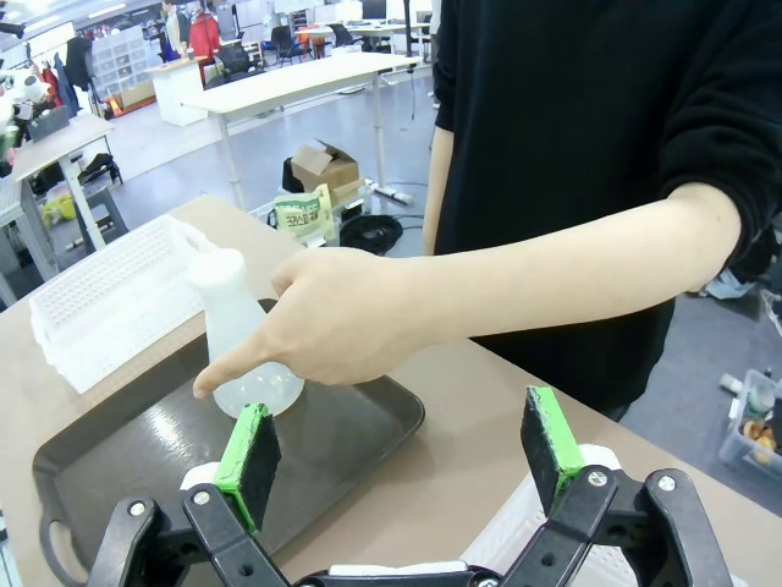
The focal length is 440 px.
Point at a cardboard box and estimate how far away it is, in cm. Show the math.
Pixel: (330, 165)
Edge pixels: (294, 173), (352, 159)
Span in the image = sqrt((352 - 294)**2 + (173 - 159)**2) = 60 px
Real span ~ 32.4 cm
Depth = focal length * real span / span in the image = 440 * 32.4 / 60 = 237.6 cm
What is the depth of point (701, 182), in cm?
26.1
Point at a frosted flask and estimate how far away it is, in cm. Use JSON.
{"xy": [235, 314], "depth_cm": 37.7}
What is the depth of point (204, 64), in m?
4.66
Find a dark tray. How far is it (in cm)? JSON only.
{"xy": [135, 446], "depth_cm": 41.8}
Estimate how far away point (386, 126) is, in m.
3.84
